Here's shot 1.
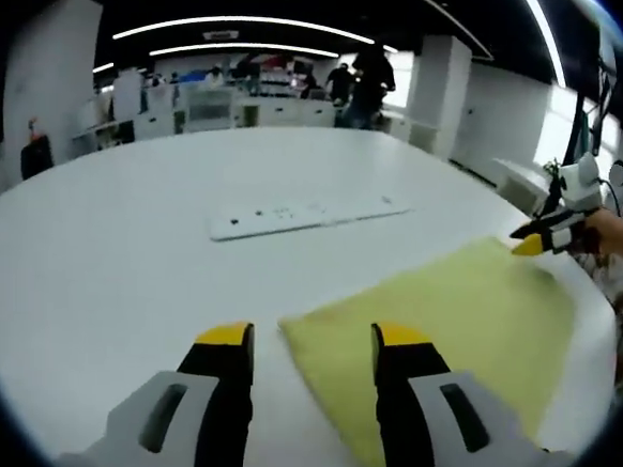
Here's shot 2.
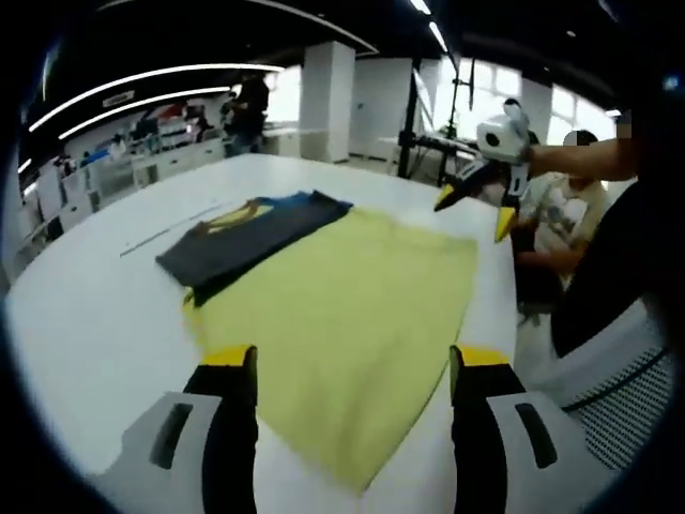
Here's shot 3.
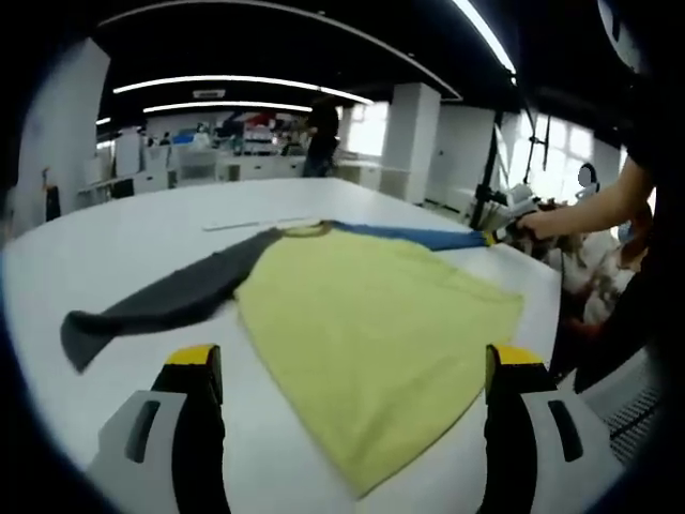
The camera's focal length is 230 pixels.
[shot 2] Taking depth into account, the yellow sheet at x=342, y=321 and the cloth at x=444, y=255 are 0.192 metres apart.
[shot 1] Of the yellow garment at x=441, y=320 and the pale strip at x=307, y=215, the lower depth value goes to the yellow garment.
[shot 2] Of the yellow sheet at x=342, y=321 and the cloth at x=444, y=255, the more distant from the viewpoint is the cloth.
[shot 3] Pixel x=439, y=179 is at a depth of 4.613 metres.
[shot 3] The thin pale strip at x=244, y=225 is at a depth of 0.459 metres.
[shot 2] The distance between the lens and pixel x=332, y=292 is 0.241 metres.
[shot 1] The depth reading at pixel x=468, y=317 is 0.167 metres.
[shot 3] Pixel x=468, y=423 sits 0.131 metres from the camera.
